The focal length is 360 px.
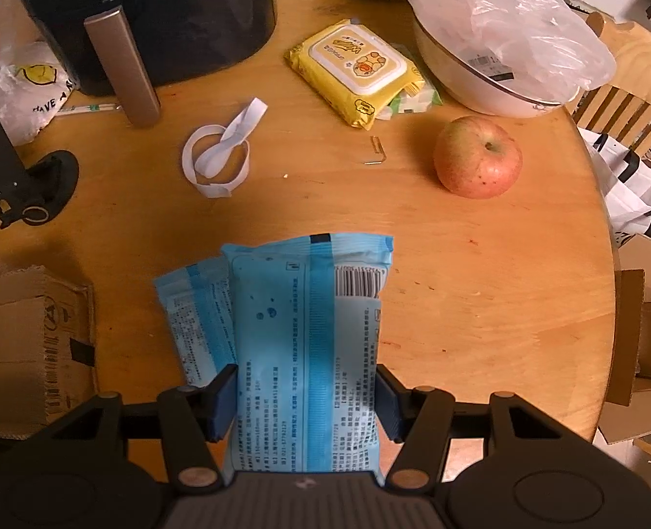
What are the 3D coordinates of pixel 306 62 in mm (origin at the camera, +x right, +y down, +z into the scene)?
(-16, -204, 323)

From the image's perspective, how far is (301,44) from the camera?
330mm

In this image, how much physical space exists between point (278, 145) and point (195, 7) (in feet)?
0.523

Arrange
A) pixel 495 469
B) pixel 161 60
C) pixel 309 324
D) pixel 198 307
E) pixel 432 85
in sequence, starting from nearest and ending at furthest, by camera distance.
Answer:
pixel 495 469, pixel 309 324, pixel 198 307, pixel 161 60, pixel 432 85

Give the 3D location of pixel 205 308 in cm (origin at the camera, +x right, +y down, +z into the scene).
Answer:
(-9.2, 3.4, 26.6)

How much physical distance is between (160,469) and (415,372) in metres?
0.220

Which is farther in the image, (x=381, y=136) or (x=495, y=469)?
(x=381, y=136)

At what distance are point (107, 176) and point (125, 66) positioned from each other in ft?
0.408

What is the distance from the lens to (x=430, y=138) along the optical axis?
0.337m

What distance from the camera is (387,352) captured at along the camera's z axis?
0.922ft

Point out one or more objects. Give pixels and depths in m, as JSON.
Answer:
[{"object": "blue wipes packet", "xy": [310, 337], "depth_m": 0.124}, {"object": "apple", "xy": [478, 157], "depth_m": 0.259}, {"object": "yellow wipes pack", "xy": [354, 67], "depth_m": 0.302}, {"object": "air fryer", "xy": [149, 16], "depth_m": 0.235}, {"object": "plastic bag", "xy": [500, 55], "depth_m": 0.214}]

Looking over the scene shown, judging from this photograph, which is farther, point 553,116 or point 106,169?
point 553,116

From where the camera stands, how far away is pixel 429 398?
8.8 cm

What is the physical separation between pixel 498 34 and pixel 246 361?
0.887 feet

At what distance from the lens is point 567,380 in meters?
0.282

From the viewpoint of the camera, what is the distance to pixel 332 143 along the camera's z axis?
328 millimetres

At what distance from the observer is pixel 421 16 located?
0.273 metres

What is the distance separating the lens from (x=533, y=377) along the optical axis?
0.282 meters
